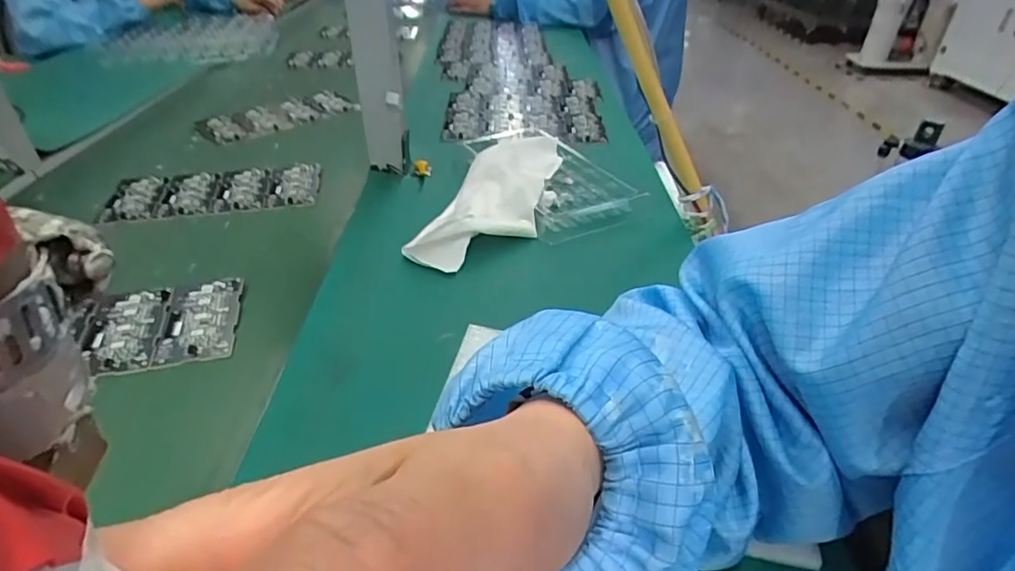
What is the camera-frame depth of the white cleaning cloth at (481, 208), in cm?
58.9
